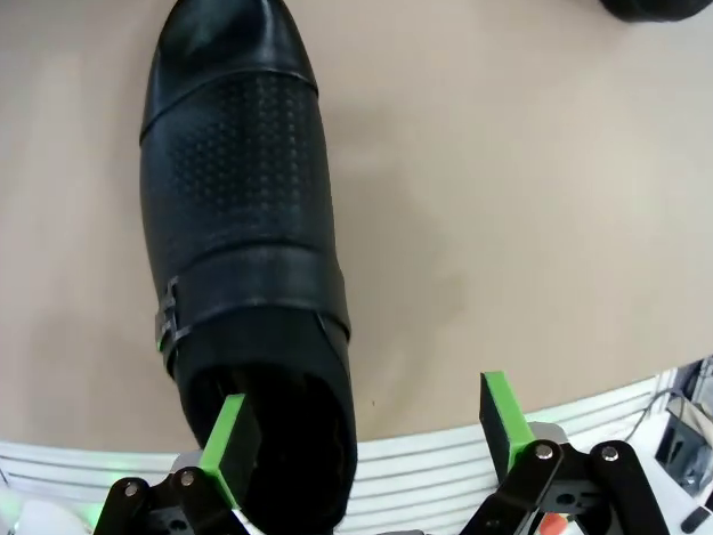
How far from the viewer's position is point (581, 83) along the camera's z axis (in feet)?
0.73

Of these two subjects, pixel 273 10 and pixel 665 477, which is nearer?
pixel 273 10

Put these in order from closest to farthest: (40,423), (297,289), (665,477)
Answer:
1. (297,289)
2. (40,423)
3. (665,477)

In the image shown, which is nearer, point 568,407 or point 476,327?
point 476,327

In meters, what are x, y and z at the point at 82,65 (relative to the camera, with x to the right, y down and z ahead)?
(-0.148, -0.110, 0.170)

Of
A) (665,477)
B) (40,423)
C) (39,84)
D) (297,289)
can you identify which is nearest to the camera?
(297,289)

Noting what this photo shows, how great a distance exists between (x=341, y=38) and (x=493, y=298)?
177mm

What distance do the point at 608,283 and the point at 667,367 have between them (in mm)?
148

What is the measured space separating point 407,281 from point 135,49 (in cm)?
20.0

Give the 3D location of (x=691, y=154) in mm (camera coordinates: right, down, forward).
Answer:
(279, -96, 254)

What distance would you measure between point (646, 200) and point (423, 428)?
9.27 inches

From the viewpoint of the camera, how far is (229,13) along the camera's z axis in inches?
6.10

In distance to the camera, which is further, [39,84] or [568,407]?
[568,407]

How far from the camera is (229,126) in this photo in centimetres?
15.0

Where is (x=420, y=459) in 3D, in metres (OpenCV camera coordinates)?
(0.075, 0.224, 0.445)

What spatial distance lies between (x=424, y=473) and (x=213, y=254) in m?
0.42

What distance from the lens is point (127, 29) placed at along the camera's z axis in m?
0.17

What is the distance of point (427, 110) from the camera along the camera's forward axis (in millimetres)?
212

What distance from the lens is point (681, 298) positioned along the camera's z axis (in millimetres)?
290

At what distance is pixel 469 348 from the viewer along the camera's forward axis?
0.26m

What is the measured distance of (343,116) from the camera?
0.674ft

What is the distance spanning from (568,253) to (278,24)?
0.22 meters

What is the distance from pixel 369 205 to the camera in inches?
8.66
